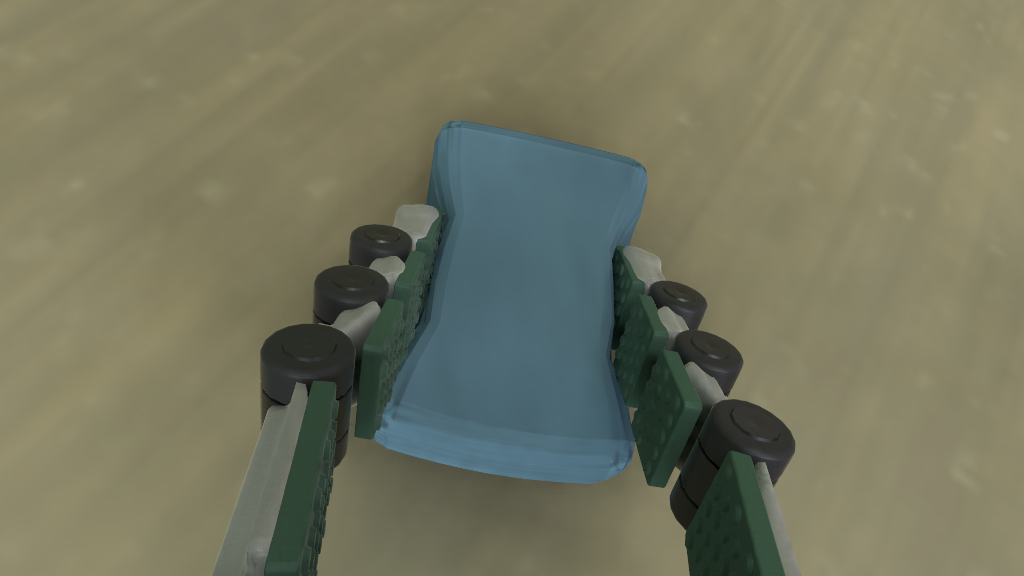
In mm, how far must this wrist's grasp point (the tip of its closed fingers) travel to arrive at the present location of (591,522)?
75

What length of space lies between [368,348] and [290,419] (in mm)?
21

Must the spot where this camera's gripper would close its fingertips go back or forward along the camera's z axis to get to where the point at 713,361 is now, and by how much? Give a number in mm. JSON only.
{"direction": "back", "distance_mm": 36}

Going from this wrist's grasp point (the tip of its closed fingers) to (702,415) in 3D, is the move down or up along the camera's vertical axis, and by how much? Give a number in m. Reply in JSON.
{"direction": "down", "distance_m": 0.024}

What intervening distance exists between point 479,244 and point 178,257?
0.10m

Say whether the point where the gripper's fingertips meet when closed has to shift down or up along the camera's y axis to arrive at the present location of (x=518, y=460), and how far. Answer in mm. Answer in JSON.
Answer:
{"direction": "down", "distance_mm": 41}

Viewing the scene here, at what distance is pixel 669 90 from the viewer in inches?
9.54

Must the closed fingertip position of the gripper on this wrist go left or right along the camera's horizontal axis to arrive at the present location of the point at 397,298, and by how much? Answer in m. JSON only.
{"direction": "left", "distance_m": 0.028}

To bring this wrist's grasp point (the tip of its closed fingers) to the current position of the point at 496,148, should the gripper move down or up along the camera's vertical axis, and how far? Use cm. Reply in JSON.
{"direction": "up", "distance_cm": 4.2}

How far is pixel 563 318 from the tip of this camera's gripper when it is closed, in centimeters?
1.4

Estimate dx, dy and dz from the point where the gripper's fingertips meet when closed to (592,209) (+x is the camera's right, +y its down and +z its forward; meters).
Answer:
(0.020, -0.023, 0.011)

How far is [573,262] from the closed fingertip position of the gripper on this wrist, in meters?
0.02

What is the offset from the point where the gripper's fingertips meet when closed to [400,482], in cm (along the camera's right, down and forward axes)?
(-3.6, 5.7, 1.2)

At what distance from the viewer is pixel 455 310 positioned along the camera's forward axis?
14.0cm

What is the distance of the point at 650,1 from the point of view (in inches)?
10.39

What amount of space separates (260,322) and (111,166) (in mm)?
79

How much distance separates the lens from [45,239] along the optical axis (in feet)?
0.57

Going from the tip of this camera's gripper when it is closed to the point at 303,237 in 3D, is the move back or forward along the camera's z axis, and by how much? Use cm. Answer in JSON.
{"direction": "forward", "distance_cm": 3.9}

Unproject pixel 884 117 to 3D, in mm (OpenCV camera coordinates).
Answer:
(174, -79, 256)

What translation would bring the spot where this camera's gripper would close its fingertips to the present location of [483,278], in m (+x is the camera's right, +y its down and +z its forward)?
(-0.011, -0.003, -0.004)
